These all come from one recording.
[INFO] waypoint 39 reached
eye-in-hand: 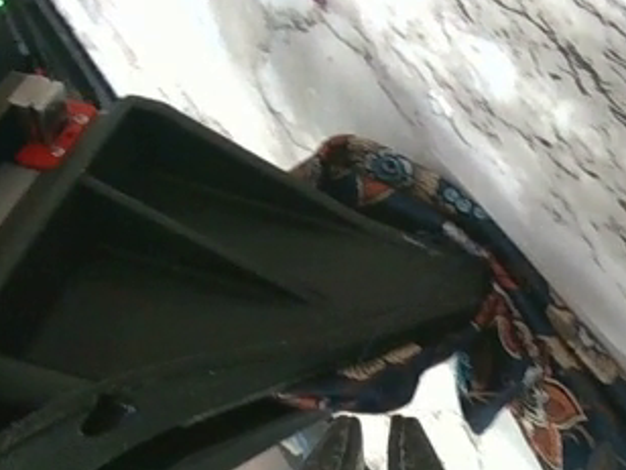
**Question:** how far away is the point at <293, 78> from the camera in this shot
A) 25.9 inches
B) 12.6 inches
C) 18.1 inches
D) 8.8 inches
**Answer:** D

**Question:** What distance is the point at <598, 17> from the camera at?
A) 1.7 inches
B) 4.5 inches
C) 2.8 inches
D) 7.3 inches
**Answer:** B

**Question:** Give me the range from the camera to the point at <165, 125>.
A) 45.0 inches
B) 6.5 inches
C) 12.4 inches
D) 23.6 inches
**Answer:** B

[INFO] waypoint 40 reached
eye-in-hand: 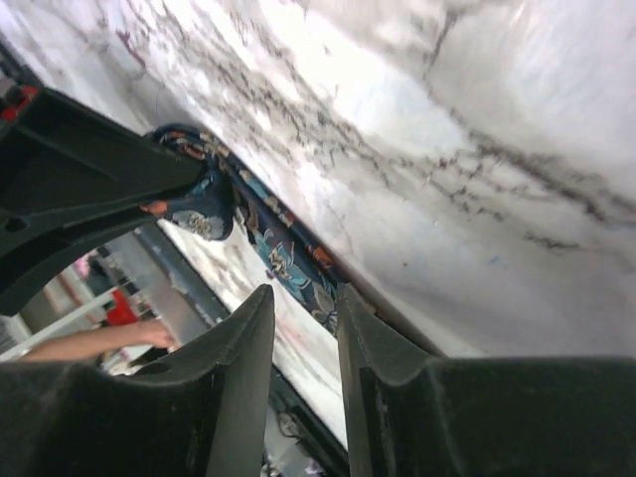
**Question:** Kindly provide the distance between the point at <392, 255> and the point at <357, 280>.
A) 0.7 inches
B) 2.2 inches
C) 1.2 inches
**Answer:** C

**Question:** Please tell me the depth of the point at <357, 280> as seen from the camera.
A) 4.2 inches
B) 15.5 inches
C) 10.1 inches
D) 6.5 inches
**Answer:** D

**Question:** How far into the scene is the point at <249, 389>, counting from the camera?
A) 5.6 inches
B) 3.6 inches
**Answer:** B

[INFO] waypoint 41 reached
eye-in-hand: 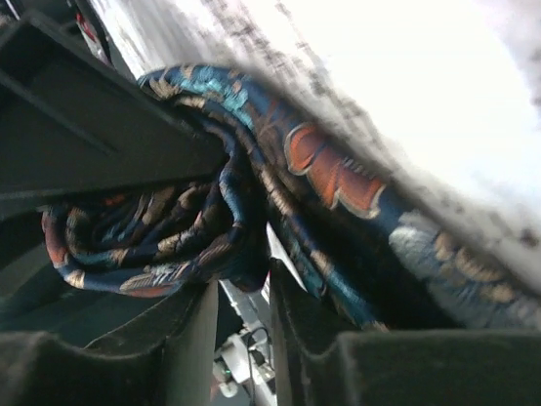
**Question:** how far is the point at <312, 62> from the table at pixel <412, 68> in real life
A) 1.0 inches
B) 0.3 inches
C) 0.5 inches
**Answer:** A

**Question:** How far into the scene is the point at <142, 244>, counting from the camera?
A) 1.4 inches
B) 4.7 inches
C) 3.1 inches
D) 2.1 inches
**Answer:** B

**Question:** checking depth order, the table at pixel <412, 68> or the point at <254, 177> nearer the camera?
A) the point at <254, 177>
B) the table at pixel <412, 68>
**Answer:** B

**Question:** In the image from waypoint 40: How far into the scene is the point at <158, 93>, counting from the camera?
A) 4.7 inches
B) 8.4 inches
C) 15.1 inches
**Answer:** B

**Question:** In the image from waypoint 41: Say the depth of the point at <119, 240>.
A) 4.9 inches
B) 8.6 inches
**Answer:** A

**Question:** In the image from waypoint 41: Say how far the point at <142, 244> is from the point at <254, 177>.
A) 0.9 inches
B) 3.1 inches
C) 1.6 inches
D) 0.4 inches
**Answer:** C

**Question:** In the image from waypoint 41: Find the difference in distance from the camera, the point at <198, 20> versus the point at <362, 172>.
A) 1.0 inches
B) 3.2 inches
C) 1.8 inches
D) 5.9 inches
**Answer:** C

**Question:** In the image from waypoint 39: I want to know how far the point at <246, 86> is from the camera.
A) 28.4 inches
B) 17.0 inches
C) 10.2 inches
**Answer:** C

